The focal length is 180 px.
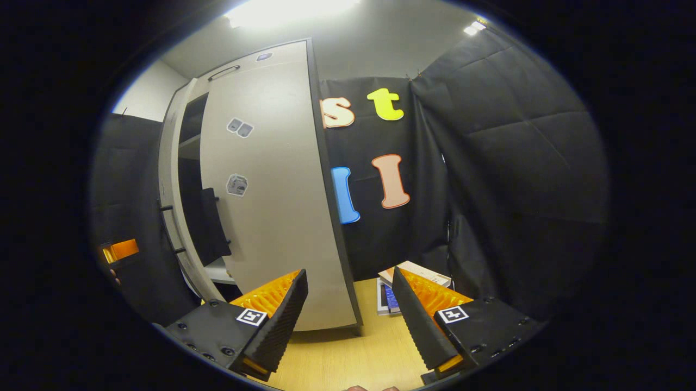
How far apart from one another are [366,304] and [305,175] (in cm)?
63.4

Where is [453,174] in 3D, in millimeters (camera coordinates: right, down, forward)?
(571, -155, 821)

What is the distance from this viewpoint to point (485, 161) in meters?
0.553

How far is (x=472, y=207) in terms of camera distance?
2.343ft

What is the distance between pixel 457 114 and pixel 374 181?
60.1cm

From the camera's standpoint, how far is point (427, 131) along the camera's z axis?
35.07 inches

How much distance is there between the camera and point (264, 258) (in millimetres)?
286

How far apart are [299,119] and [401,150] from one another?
2.455 feet

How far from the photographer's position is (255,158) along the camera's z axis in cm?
26.9

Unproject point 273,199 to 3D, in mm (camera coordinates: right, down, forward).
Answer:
(-134, 0, 286)

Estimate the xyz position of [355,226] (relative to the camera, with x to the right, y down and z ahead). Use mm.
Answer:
(36, 161, 909)

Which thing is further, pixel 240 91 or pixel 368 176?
pixel 368 176

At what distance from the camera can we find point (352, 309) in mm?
354

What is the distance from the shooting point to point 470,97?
497 millimetres

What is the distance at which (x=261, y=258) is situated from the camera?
0.284 meters

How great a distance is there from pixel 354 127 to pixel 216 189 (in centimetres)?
81.1

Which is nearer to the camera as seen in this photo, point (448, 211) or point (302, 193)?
point (302, 193)

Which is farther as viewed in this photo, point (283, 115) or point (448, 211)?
point (448, 211)

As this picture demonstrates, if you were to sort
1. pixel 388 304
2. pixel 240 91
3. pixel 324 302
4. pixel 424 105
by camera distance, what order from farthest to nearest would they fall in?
pixel 424 105 → pixel 388 304 → pixel 324 302 → pixel 240 91

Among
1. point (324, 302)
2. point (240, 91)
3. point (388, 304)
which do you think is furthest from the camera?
point (388, 304)

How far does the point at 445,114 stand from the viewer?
708mm

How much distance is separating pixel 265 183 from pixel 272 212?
0.193 ft

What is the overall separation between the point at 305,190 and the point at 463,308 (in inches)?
11.56
